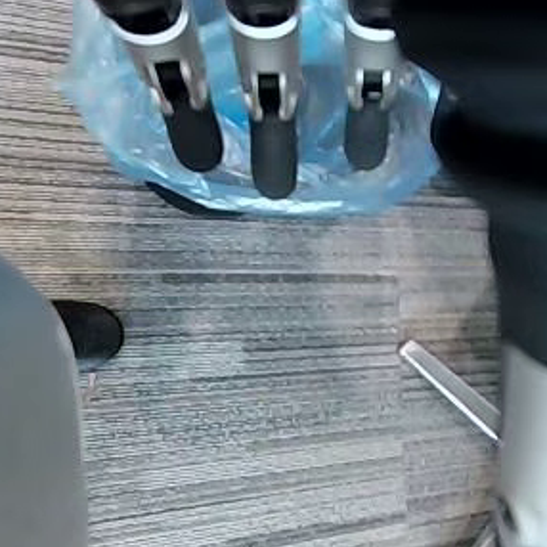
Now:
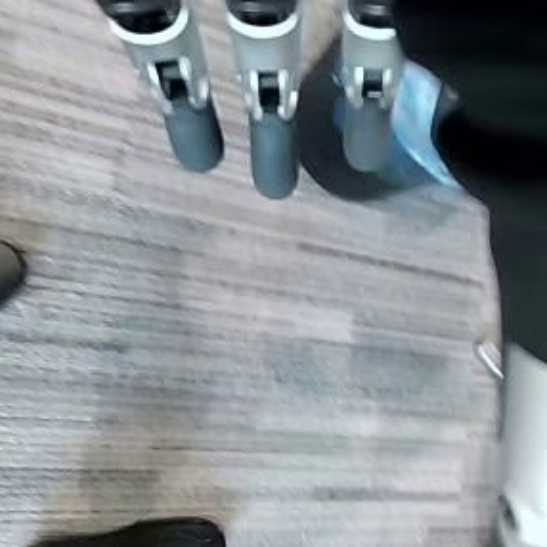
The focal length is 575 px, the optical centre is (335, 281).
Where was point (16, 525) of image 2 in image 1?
out of view
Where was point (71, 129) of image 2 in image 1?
out of view
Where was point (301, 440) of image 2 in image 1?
[201, 492]
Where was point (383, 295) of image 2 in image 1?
[276, 313]
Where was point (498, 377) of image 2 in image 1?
[432, 379]
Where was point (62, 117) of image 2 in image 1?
out of view
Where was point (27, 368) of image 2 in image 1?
out of view
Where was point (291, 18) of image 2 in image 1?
on the gripper
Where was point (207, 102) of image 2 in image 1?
on the gripper
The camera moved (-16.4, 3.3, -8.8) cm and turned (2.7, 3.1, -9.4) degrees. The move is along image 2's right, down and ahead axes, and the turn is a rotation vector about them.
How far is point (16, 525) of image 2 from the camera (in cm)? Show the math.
Same point in image 1: out of view, so can't triangulate
Estimated depth ≈ 53.3 cm
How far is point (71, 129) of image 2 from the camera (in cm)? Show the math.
Same point in image 1: out of view, so can't triangulate
Estimated depth ≈ 55.8 cm
